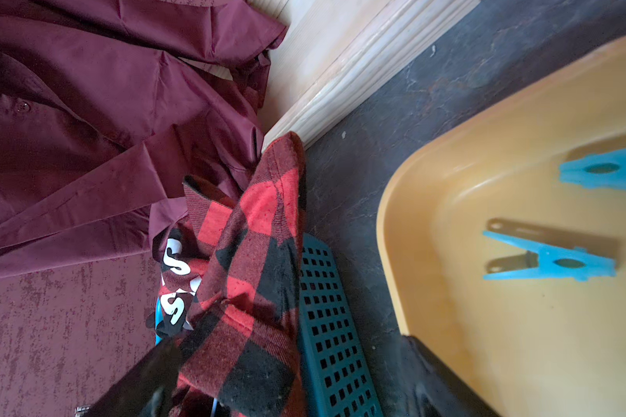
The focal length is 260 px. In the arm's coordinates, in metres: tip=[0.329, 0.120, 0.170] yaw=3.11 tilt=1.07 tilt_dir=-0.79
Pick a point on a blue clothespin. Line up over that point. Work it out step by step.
Blue clothespin: pixel (560, 262)
Spot straight below the gripper: (454, 309)
Error right in the image ~ 0.053 m
Error up in the image ~ 0.031 m
Image right, in the arm's axes = (cos(yaw), sin(yaw)) = (cos(3.11), sin(3.11)) = (-1.000, 0.032)
Image up, in the arm's axes = (-sin(yaw), cos(yaw)) = (-0.032, -1.000)
Move = error right * image right + error up * image up = 0.053 * (-1.000, 0.032) + 0.031 * (-0.032, -1.000) = (-0.054, -0.029) m
Goal = tip + move = (0.329, 0.120) + (-0.054, -0.029) = (0.275, 0.091) m
Distance to move = sqrt((-0.054)**2 + (-0.029)**2) = 0.061 m
Lined up to begin with (within 0.02 m)? 0.061 >= 0.02, so no
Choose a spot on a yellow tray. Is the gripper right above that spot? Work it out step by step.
Yellow tray: pixel (552, 346)
Spot straight below the gripper: (454, 309)
Error right in the image ~ 0.043 m
Error up in the image ~ -0.014 m
Image right, in the arm's axes = (cos(yaw), sin(yaw)) = (cos(3.11), sin(3.11)) = (-1.000, 0.032)
Image up, in the arm's axes = (-sin(yaw), cos(yaw)) = (-0.032, -1.000)
Move = error right * image right + error up * image up = 0.043 * (-1.000, 0.032) + (-0.014) * (-0.032, -1.000) = (-0.043, 0.015) m
Goal = tip + move = (0.329, 0.120) + (-0.043, 0.015) = (0.286, 0.135) m
Distance to move = sqrt((-0.043)**2 + 0.015**2) = 0.046 m
Lined up (within 0.02 m)? 0.046 >= 0.02, so no
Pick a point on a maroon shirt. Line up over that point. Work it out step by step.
Maroon shirt: pixel (68, 123)
Spot straight below the gripper: (454, 309)
Error right in the image ~ -0.323 m
Error up in the image ~ 0.182 m
Image right, in the arm's axes = (cos(yaw), sin(yaw)) = (cos(3.11), sin(3.11)) = (-1.000, 0.032)
Image up, in the arm's axes = (-sin(yaw), cos(yaw)) = (-0.032, -1.000)
Move = error right * image right + error up * image up = -0.323 * (-1.000, 0.032) + 0.182 * (-0.032, -1.000) = (0.317, -0.192) m
Goal = tip + move = (0.329, 0.120) + (0.317, -0.192) = (0.646, -0.072) m
Distance to move = sqrt(0.317**2 + (-0.192)**2) = 0.371 m
Lined up to begin with (within 0.02 m)? 0.371 >= 0.02, so no
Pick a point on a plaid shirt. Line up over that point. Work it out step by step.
Plaid shirt: pixel (231, 265)
Spot straight below the gripper: (454, 309)
Error right in the image ~ -0.110 m
Error up in the image ~ 0.026 m
Image right, in the arm's axes = (cos(yaw), sin(yaw)) = (cos(3.11), sin(3.11)) = (-1.000, 0.032)
Image up, in the arm's axes = (-sin(yaw), cos(yaw)) = (-0.032, -1.000)
Move = error right * image right + error up * image up = -0.110 * (-1.000, 0.032) + 0.026 * (-0.032, -1.000) = (0.109, -0.030) m
Goal = tip + move = (0.329, 0.120) + (0.109, -0.030) = (0.438, 0.090) m
Distance to move = sqrt(0.109**2 + (-0.030)**2) = 0.113 m
Lined up to begin with (within 0.02 m)? 0.113 >= 0.02, so no
